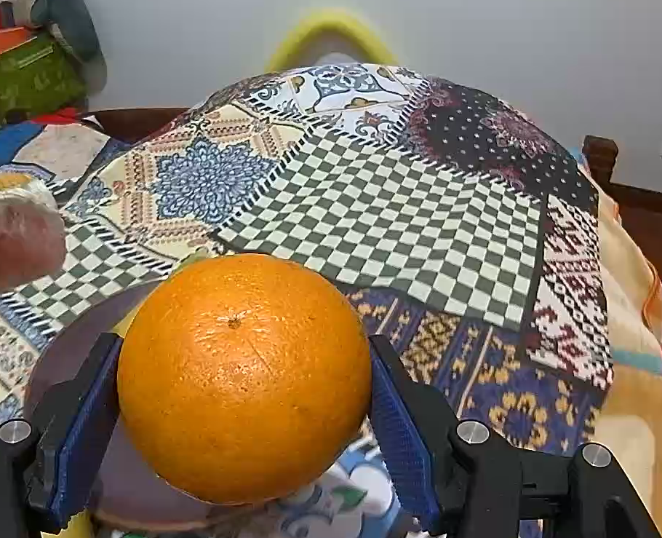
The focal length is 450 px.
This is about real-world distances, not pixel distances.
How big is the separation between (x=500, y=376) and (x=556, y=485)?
0.200 m

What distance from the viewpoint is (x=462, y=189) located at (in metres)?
0.430

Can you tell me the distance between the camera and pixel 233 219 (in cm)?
40.3

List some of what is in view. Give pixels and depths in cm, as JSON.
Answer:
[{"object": "plate", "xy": [68, 345], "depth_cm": 26.2}]

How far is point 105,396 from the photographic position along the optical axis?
91 millimetres

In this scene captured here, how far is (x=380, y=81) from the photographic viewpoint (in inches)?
21.65

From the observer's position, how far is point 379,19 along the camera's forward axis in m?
1.193

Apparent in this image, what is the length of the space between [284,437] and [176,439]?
0.022 meters

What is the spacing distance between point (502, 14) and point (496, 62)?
0.154 m

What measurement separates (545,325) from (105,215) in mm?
381

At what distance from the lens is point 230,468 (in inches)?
3.31

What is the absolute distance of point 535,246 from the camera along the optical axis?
36.6 centimetres

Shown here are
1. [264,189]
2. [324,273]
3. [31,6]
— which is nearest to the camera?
[324,273]

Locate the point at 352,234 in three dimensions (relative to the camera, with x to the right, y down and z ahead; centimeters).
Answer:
(1.8, -2.9, 38.1)

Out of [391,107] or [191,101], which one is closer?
[391,107]

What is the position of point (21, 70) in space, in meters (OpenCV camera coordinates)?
(-1.019, -0.668, 1.148)

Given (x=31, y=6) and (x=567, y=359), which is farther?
(x=31, y=6)

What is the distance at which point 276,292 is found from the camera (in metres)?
0.098
